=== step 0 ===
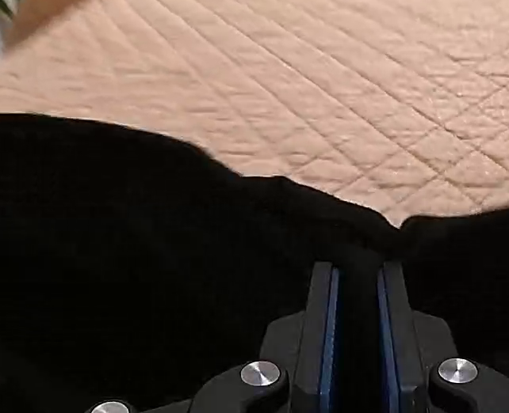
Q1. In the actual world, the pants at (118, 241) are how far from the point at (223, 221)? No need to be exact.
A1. 4 centimeters

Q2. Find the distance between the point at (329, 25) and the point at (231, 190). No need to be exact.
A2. 28 centimeters

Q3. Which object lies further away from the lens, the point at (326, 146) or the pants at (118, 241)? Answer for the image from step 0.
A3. The point at (326, 146)

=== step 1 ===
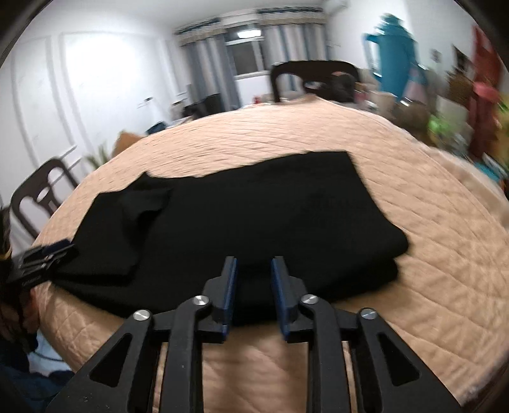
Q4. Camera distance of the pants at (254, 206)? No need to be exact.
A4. 17 centimeters

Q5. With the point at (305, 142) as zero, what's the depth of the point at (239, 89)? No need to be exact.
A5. 337 centimeters

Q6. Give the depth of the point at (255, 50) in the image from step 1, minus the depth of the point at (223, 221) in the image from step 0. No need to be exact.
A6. 296 centimeters

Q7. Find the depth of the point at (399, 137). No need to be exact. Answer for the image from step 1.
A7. 25 centimeters

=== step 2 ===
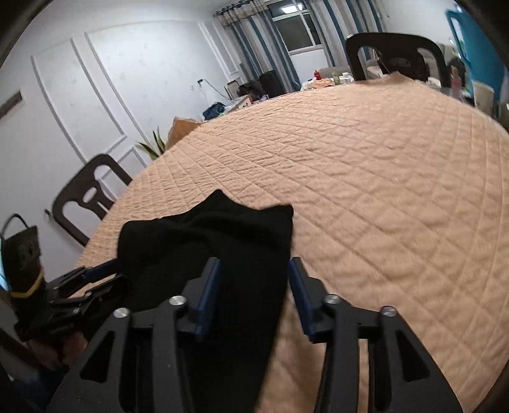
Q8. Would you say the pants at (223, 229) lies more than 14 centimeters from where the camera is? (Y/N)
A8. Y

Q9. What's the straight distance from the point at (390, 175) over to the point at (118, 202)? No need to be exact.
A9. 62 centimeters

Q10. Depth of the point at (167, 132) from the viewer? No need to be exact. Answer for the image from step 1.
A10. 68 centimeters

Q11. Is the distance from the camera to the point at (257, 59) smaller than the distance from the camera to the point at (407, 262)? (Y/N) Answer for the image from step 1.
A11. N

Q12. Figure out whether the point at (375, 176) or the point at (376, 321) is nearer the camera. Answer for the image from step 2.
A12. The point at (376, 321)

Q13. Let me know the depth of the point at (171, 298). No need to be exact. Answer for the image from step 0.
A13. 17 centimeters

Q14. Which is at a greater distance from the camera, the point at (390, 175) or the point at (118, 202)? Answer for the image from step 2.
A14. The point at (118, 202)

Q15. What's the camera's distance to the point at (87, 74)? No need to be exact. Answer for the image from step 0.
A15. 46 centimeters

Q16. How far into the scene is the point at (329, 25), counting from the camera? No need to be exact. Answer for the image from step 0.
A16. 40 centimeters

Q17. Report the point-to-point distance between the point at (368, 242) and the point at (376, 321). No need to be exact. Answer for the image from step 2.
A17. 8 centimeters

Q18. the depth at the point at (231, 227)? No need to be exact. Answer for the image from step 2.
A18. 17 centimeters

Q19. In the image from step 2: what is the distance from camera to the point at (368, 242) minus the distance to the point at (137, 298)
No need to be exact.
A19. -2 centimeters

